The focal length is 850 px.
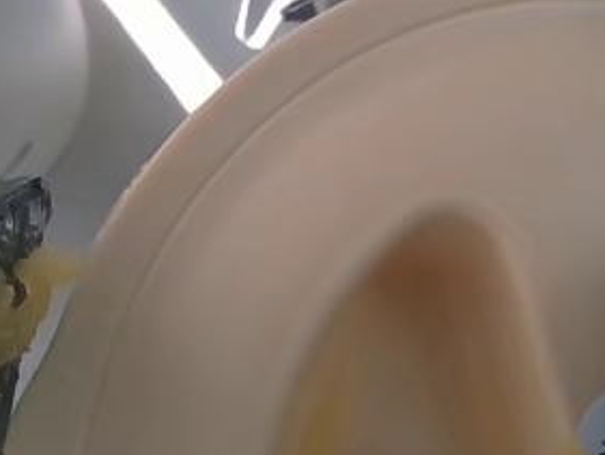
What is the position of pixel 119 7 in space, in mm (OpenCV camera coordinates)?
(-67, -80, 303)

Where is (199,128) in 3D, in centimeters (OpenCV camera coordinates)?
(-1.2, -1.2, 9.9)

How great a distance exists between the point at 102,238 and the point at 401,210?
0.03 m

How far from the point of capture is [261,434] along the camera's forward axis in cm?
9.2

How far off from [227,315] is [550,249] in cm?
3.6

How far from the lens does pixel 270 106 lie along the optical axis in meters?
0.10

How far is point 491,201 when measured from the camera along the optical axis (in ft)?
0.32

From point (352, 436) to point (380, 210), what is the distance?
27mm

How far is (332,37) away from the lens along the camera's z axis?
10.1 centimetres

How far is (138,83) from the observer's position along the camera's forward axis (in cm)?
29.9

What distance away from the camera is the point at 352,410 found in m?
0.10

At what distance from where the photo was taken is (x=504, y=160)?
99 millimetres

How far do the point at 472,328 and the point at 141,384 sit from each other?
0.04m

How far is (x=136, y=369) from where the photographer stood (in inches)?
3.59

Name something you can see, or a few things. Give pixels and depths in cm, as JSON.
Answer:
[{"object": "cream lid", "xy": [438, 333], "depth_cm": 10.2}]
